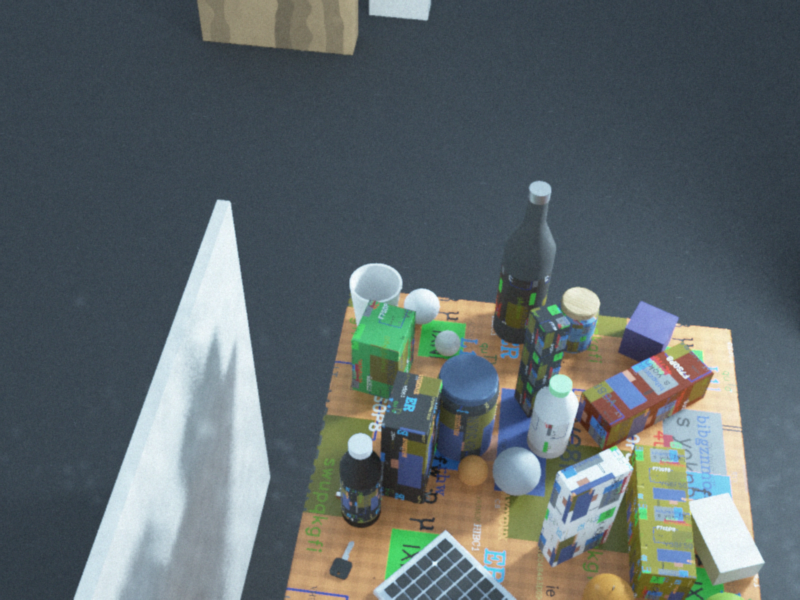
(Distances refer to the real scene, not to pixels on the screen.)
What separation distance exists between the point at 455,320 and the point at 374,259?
1022 millimetres

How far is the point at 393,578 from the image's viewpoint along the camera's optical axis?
1.312 meters

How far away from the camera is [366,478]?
1.282 meters

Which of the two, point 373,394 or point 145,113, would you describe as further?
point 145,113

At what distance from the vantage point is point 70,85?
10.066 ft

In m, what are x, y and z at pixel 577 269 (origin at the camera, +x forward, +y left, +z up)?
(2.614, -0.464, 0.080)

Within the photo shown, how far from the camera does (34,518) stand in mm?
2111

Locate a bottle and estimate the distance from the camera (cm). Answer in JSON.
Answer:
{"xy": [360, 483], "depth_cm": 128.4}

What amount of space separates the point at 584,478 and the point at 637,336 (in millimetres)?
387

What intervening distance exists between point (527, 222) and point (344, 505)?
1.543 feet

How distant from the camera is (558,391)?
4.446 feet

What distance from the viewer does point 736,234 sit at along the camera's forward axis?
2.712 m

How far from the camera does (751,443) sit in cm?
227.4

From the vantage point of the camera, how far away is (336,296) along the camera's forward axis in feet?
8.314

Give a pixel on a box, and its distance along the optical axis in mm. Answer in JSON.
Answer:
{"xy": [583, 505], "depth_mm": 1234}

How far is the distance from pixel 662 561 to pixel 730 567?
104 mm

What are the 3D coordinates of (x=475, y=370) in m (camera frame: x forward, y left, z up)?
(1.366, -0.103, -0.096)

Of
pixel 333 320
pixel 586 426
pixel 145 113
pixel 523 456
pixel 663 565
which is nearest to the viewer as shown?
pixel 663 565

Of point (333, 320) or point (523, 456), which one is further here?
point (333, 320)
